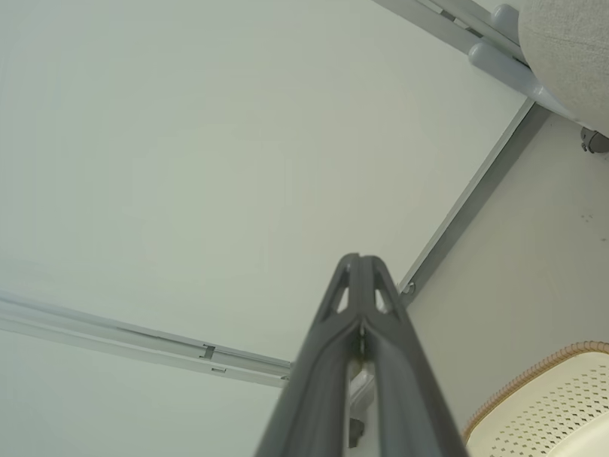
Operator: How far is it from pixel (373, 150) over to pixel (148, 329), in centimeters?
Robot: 78.2 cm or so.
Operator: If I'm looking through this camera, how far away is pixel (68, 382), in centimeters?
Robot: 85.7 cm or so.
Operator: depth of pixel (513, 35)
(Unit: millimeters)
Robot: Somewhere near 612 mm.
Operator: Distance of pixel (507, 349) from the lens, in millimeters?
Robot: The depth is 627 mm.
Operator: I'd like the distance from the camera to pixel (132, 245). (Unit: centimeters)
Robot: The camera is 91.2 cm from pixel (132, 245).
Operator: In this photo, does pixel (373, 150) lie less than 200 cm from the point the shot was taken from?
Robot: yes
